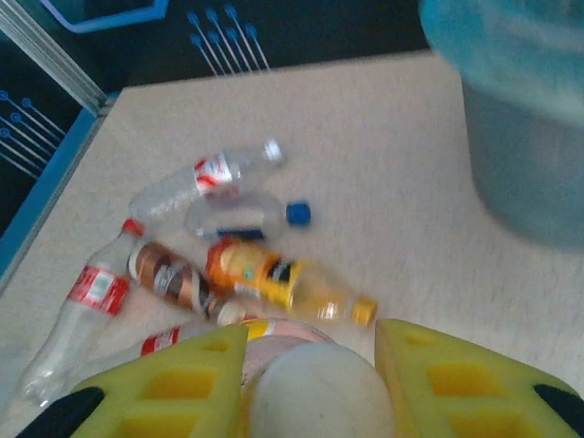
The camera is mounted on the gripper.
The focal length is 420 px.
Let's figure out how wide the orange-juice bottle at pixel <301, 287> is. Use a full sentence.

The estimated width of the orange-juice bottle at pixel <301, 287> is 54 mm.

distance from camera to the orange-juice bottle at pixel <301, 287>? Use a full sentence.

The orange-juice bottle at pixel <301, 287> lies at roughly 431 mm from the camera.

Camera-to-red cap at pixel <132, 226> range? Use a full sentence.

In this image, the depth of the red cap at pixel <132, 226> is roughly 577 mm.

